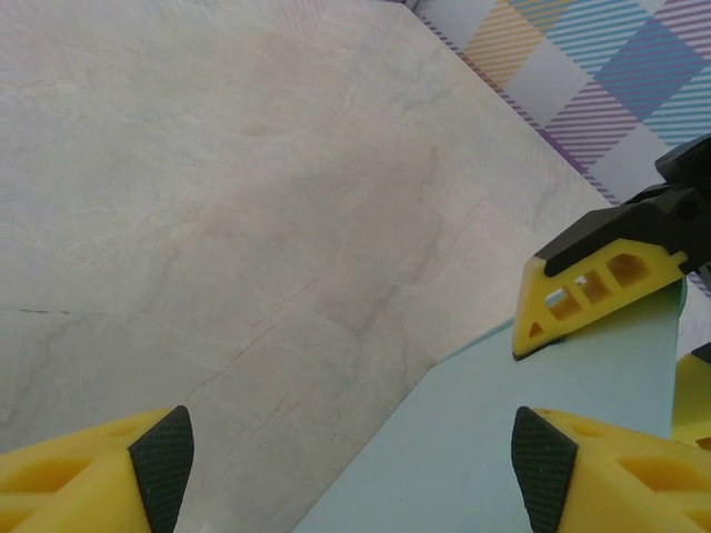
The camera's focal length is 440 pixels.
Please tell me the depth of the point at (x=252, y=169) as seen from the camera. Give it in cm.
29.2 centimetres, roughly.
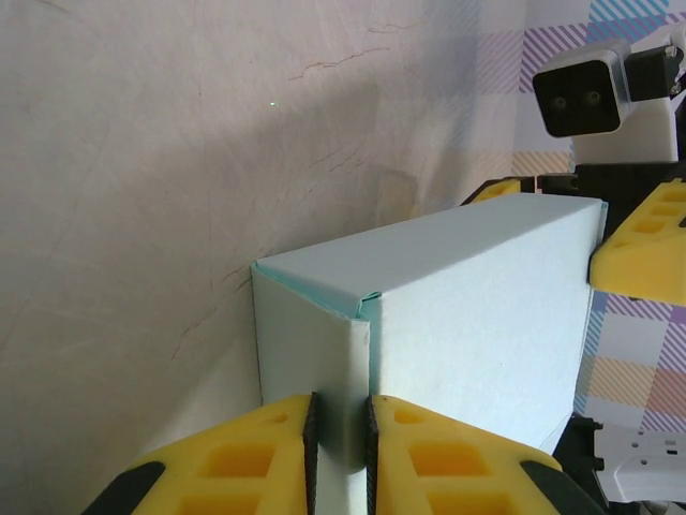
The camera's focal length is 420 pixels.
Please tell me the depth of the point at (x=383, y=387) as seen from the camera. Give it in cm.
8.8 centimetres, roughly.
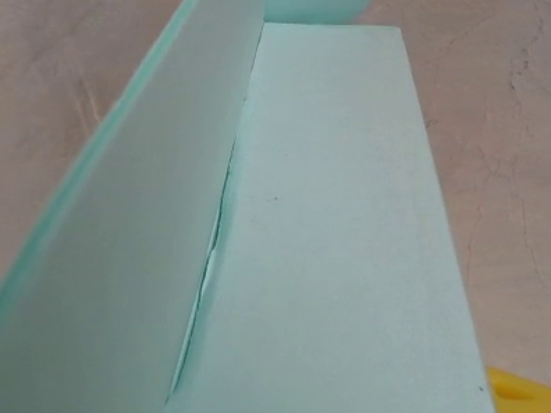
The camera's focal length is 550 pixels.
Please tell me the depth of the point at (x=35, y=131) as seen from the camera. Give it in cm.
33.0 centimetres, roughly.
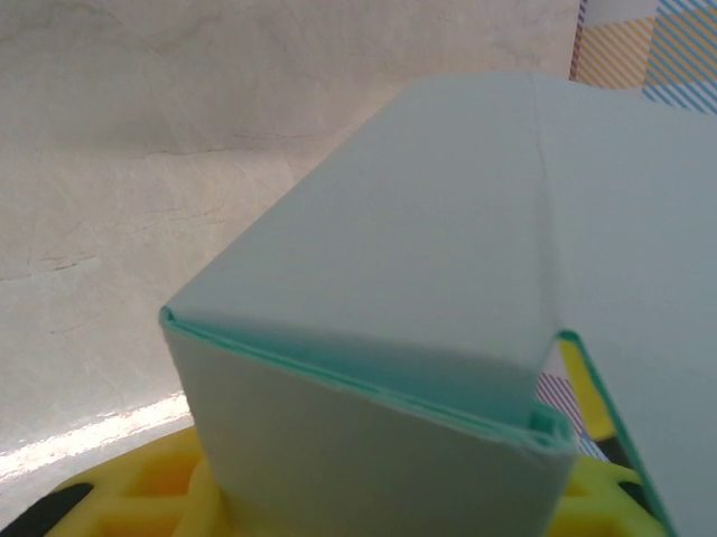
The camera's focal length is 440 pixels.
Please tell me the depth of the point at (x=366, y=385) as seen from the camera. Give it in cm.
5.3 centimetres, roughly.
